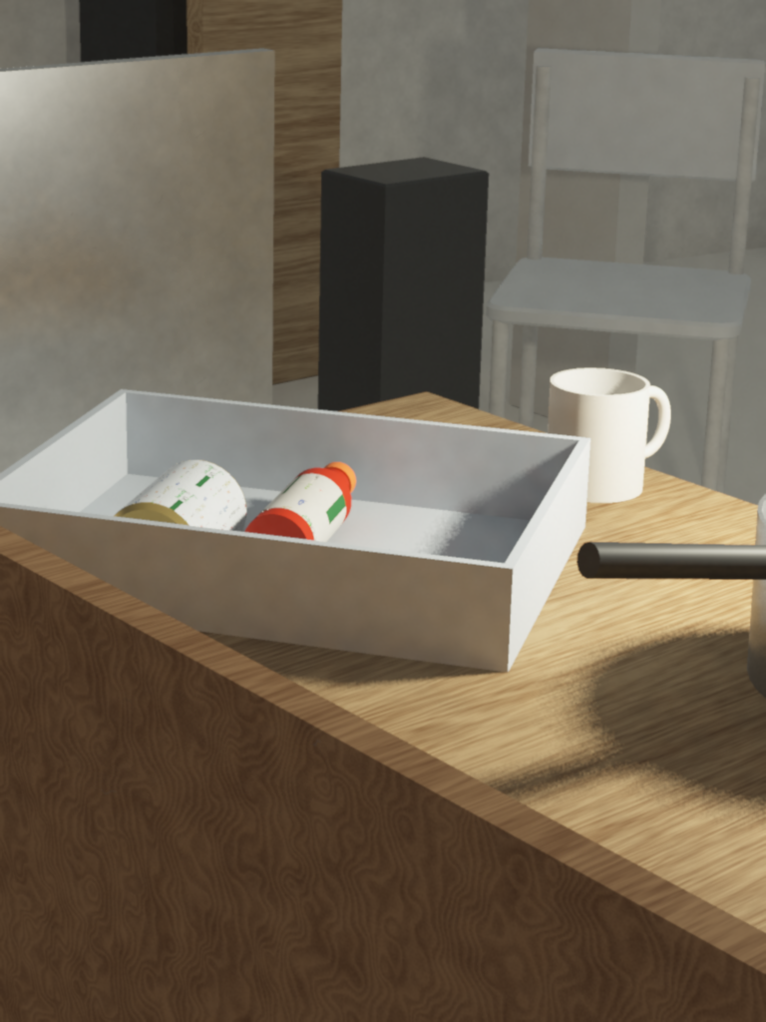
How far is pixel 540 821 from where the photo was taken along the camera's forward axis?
755 mm

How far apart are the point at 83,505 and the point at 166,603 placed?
0.248 m

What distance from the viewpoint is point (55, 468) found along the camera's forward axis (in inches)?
62.24

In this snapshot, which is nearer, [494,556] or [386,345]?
[494,556]

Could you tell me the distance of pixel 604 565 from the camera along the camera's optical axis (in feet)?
3.902

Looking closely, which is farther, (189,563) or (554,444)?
(554,444)

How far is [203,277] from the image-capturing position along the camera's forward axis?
2.108 m

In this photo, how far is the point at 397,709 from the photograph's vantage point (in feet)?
4.306

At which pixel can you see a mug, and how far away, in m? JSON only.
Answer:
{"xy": [608, 426], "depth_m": 1.678}

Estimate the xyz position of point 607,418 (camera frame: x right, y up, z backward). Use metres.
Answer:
(0.185, 0.076, -1.676)

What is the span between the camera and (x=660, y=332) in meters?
3.458

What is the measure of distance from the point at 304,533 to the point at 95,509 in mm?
233

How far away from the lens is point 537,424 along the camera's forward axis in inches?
174.09

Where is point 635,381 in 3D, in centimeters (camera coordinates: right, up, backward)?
(21.5, 11.0, -173.0)

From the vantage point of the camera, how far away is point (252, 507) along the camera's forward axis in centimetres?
165.9

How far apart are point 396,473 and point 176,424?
0.193m

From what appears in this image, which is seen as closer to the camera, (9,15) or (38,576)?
(38,576)

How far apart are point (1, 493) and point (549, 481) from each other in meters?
0.436
